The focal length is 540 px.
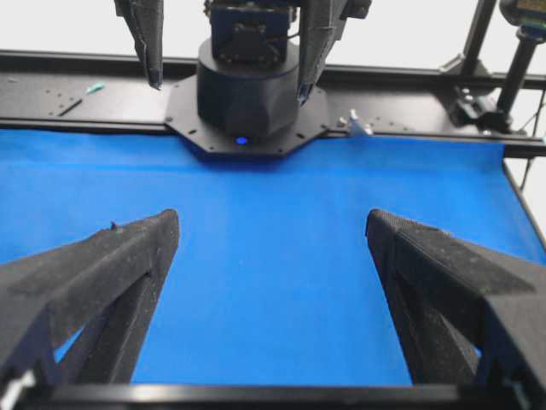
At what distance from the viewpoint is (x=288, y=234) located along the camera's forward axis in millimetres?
550

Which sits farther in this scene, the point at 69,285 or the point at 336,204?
the point at 336,204

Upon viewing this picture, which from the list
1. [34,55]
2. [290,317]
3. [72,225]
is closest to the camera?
[290,317]

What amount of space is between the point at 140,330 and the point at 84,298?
37 millimetres

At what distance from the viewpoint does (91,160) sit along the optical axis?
61.8 centimetres

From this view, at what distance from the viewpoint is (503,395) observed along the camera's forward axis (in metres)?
0.083

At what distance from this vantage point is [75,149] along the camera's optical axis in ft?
2.055

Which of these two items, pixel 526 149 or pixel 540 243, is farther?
pixel 526 149

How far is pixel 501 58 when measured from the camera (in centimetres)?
83.1

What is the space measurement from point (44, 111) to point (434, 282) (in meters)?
0.672

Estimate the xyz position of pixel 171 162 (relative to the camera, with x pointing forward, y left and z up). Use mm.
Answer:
(621, 105, 44)

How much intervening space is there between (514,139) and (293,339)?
0.413m

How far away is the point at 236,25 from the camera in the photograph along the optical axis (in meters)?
0.582

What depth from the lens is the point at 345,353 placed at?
1.481 ft

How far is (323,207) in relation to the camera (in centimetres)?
58.3

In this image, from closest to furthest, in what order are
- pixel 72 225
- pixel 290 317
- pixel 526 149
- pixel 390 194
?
pixel 290 317 < pixel 72 225 < pixel 390 194 < pixel 526 149

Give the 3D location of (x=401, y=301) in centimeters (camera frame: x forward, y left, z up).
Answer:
(13.7, -3.5, -2.5)

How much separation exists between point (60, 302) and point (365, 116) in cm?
66.2

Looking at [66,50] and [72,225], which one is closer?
[72,225]

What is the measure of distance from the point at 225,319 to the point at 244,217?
129 millimetres

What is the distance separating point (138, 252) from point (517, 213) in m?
0.554

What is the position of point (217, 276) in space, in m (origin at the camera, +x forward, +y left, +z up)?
(0.505, 0.042, -0.070)

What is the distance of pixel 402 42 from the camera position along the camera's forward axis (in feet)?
2.993
